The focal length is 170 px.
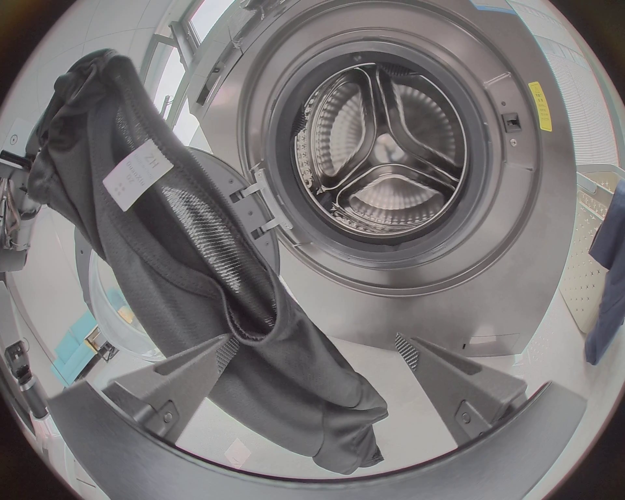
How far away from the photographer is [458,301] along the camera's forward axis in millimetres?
218

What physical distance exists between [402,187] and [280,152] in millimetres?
358

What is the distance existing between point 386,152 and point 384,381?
59.8cm

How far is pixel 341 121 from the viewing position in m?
0.413

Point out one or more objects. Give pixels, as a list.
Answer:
- white tag [137,172]

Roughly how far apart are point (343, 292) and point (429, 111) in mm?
484

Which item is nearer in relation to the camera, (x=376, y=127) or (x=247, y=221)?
(x=247, y=221)

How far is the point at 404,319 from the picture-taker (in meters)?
0.303

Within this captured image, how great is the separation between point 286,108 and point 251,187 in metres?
0.149

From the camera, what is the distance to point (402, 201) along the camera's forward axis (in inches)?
17.67

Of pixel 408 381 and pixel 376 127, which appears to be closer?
pixel 408 381

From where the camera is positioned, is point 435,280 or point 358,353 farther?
point 358,353

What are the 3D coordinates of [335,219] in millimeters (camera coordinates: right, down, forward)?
(48, -65, 362)

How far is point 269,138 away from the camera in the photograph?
241 millimetres

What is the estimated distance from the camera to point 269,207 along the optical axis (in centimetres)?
33.4

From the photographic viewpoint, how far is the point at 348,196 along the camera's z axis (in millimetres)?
556

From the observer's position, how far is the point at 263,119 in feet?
0.757

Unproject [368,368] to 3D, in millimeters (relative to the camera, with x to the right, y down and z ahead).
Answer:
(150, 321, 385)
